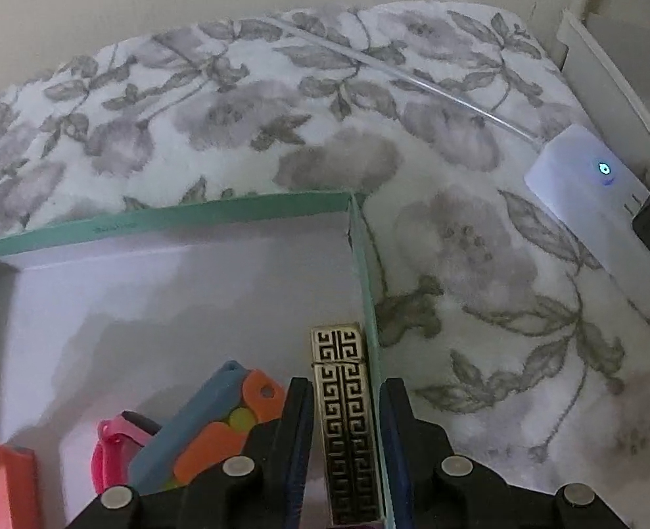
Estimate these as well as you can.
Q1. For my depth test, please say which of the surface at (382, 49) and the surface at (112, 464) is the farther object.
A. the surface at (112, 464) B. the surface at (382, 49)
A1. B

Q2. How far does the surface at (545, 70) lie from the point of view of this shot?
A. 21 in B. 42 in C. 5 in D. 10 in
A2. D

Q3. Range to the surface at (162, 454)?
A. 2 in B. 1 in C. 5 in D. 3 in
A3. C

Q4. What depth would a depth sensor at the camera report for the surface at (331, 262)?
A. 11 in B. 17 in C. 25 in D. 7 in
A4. D

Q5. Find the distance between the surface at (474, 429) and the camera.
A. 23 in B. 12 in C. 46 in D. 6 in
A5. D

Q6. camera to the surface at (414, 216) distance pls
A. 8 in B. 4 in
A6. A

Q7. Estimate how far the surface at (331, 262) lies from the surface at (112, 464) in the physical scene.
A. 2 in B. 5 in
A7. B

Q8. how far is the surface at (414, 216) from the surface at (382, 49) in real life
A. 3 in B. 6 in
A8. B

